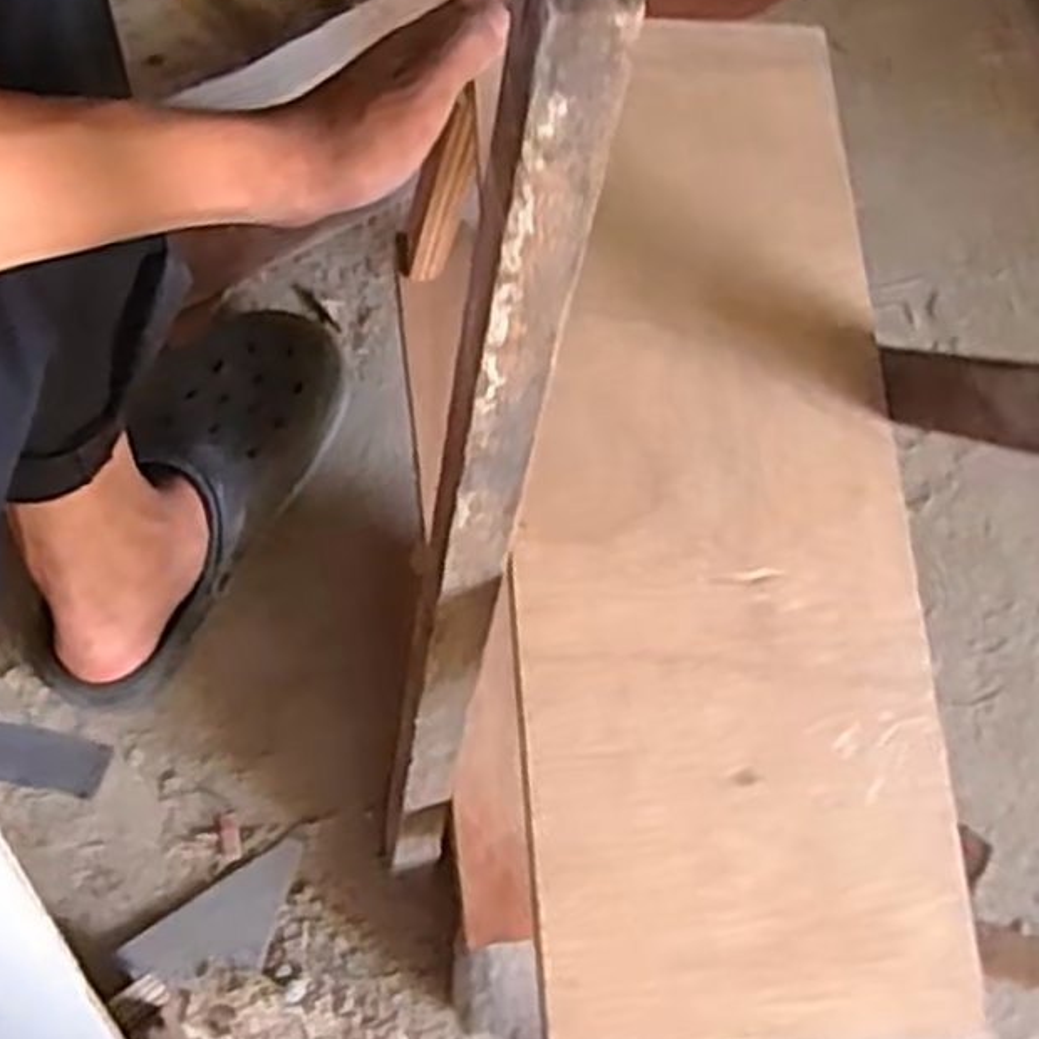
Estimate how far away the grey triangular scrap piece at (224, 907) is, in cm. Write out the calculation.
Edge pixels: (124, 974), (303, 849)
True size ~ 12.9 cm
Apparent size = sqrt((303 - 124)**2 + (974 - 849)**2) = 218 px
Focal length ~ 1220 px
Distance from the camera = focal length * true size / apparent size = 1220 * 12.9 / 218 = 72.2 cm
